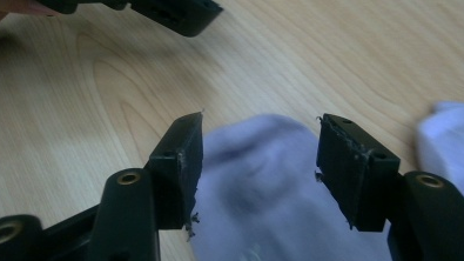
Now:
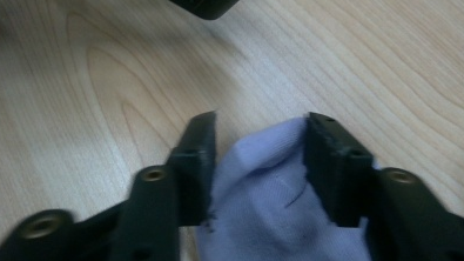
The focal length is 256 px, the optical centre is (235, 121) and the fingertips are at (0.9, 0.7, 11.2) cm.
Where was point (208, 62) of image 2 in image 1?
[190, 70]
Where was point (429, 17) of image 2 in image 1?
[366, 32]
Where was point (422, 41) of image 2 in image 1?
[360, 51]
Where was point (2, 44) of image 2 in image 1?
[25, 58]
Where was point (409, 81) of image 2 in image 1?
[349, 82]
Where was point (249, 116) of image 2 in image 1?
[222, 111]
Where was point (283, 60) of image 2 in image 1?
[250, 67]
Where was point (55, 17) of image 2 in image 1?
[68, 37]
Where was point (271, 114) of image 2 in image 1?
[240, 109]
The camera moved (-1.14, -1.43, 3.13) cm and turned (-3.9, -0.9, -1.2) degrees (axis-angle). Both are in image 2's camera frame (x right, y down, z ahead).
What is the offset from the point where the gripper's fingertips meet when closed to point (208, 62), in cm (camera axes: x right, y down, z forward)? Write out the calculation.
Match in image 1: (190, 70)
Lens distortion: small
With the camera's turn undone = (190, 70) rotated by (3.9, 0.9, 1.2) degrees = (195, 51)
Shift in x = 195 - 208 = -13 px
Pixels from centre = 195 - 235 = -40 px
Depth = (focal length · move right - pixels from centre · move ahead) / shift = (256 · (-1.14) - (-40) · 3.13) / (-13) = (-291.84 - (-125.2)) / (-13) = -166.64 / (-13) = 12.8 cm
Right of the camera = (x - centre x) · depth / focal length = (208 - 235) · 12.8 / 256 = -1.4 cm
Down from the camera = (y - centre y) · depth / focal length = (62 - 121) · 12.8 / 256 = -3.0 cm
Offset = (right, down, depth) - fingertips = (-1.4, -3.0, 12.8) - (0.9, 0.7, 11.2) = (-2.3, -3.7, 1.6) cm
If I closed now, would that point be between the fingertips? no
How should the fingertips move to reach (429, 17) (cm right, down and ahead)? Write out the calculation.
Match in image 1: (366, 32)
Lens distortion: small
With the camera's turn undone = (366, 32) rotated by (3.9, 0.9, 1.2) degrees = (377, 14)
Shift in x = 377 - 429 = -52 px
Pixels from centre = 377 - 235 = 142 px
Depth = (focal length · move right - pixels from centre · move ahead) / shift = (256 · (-1.14) - 142 · 3.13) / (-52) = (-291.84 - 444.46) / (-52) = -736.3 / (-52) = 14.2 cm
Right of the camera ≈ 10.9 cm
Down from the camera ≈ -5.9 cm
Offset = (right, down, depth) - fingertips = (10.9, -5.9, 14.2) - (0.9, 0.7, 11.2) = (10.0, -6.6, 3.0) cm
If I closed now, would that point be between the fingertips? no
